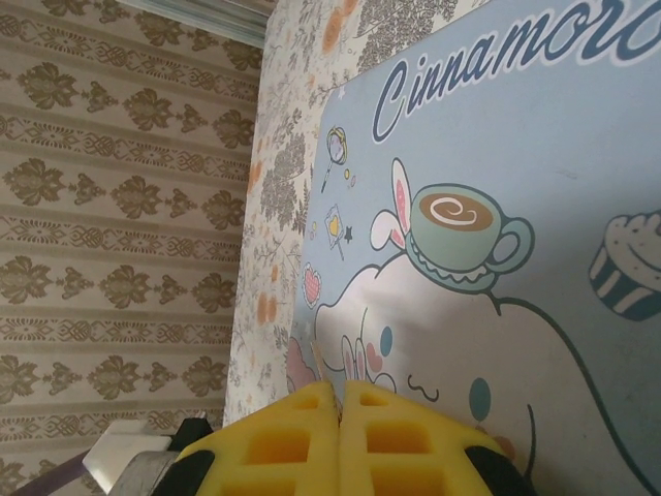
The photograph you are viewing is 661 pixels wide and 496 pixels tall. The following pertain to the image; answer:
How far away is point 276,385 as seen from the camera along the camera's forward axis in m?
0.405

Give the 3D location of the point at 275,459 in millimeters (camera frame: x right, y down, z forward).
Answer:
(-11, 38, 72)

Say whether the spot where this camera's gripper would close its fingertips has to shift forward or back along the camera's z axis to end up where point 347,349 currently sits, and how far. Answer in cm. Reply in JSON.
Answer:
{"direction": "forward", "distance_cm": 3.6}

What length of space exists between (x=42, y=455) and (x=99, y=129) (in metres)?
0.488

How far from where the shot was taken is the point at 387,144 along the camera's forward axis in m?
0.125

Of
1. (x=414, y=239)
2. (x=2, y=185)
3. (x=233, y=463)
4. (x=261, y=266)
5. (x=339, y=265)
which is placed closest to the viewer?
(x=233, y=463)

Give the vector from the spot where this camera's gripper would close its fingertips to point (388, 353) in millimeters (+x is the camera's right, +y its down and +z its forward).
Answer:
(14, -7, 16)

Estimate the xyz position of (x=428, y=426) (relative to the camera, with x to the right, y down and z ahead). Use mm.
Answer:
(17, 31, 70)

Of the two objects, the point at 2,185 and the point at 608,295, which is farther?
the point at 2,185

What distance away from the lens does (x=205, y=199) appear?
0.678m

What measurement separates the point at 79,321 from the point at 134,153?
271 millimetres

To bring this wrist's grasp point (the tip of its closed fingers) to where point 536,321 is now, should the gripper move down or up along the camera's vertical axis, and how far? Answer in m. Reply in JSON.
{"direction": "up", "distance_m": 0.022}

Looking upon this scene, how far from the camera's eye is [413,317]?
0.102 m

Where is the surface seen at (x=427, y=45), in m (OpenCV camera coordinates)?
(0.027, -0.058, 0.115)

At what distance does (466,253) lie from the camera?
89mm

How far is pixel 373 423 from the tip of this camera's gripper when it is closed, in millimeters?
22

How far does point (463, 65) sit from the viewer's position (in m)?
0.100

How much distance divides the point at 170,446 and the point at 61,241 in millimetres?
597

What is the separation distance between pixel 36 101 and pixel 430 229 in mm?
690

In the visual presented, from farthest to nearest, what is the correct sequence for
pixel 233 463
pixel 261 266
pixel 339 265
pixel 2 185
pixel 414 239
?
pixel 2 185 > pixel 261 266 > pixel 339 265 > pixel 414 239 > pixel 233 463

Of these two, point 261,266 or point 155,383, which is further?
point 155,383

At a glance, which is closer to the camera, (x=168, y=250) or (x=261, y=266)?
(x=261, y=266)

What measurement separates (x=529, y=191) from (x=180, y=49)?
724 mm

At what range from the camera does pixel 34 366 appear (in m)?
0.578

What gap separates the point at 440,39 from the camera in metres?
0.110

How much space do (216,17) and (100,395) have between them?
0.632m

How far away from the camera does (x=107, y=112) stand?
61.6cm
